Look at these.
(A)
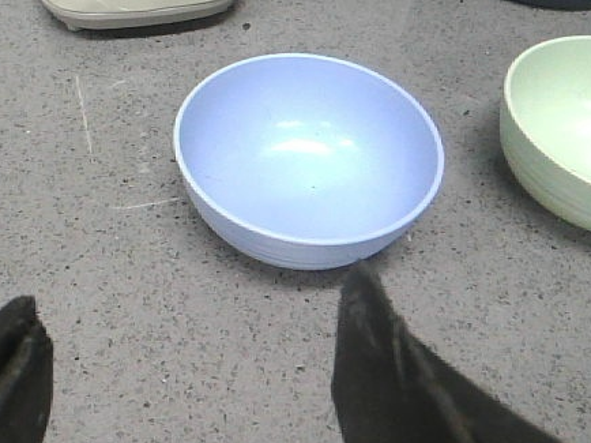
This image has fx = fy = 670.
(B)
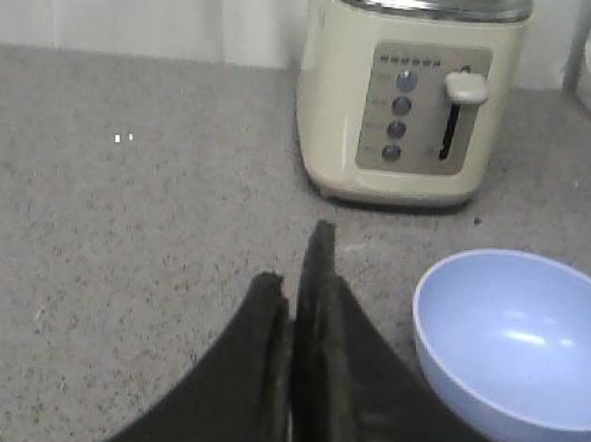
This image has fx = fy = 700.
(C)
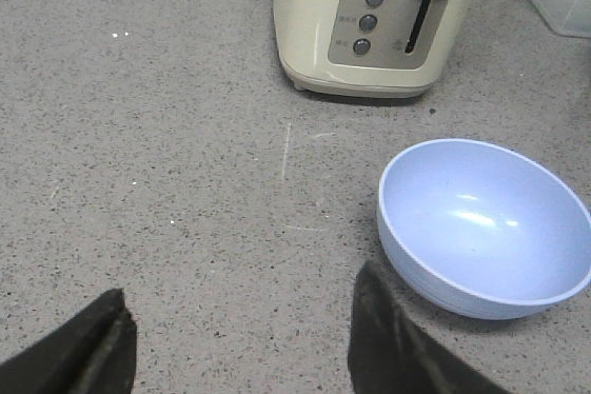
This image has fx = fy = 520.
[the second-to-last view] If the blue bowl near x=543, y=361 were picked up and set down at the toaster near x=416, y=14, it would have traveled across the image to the left.
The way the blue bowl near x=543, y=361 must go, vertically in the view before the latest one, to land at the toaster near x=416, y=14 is up.
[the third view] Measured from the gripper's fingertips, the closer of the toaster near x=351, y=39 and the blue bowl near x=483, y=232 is the blue bowl.
